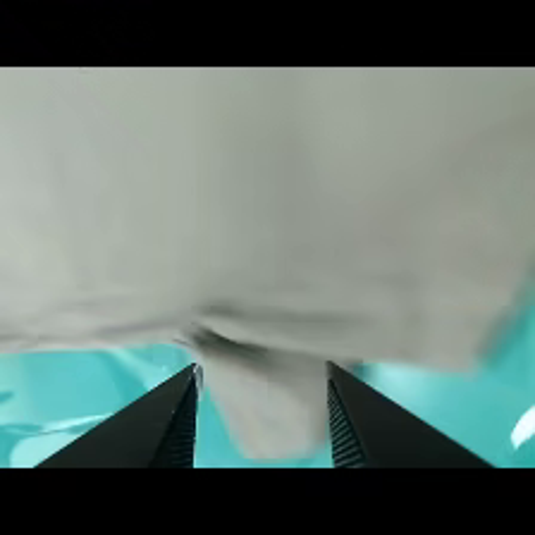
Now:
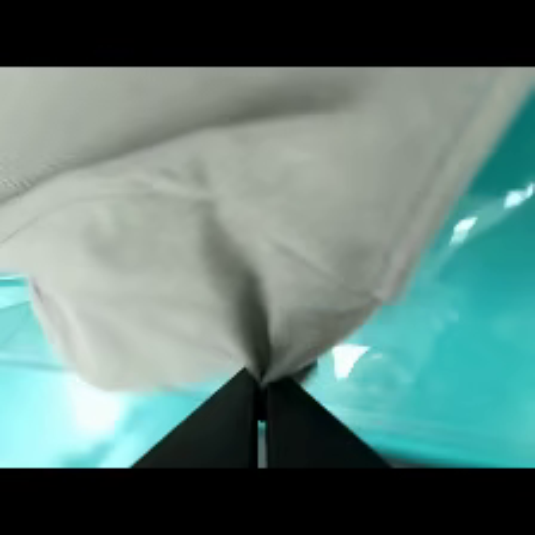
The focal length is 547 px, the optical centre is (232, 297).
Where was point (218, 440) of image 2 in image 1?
on the gripper
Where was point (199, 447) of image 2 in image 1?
on the gripper
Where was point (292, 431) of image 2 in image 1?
on the gripper
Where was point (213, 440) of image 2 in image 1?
on the gripper
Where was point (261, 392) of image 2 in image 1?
on the gripper
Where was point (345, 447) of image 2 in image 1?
on the gripper
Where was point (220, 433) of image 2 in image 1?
on the gripper
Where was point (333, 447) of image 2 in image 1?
on the gripper
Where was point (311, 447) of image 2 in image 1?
on the gripper
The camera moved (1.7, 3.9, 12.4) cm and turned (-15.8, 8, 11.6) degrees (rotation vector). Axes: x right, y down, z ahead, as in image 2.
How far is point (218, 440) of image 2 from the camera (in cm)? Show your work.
Match in image 1: it moves with the camera, so can't triangulate
Depth: about 11.5 cm
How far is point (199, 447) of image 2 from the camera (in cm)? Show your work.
Match in image 1: it moves with the camera, so can't triangulate
Depth: about 11.2 cm
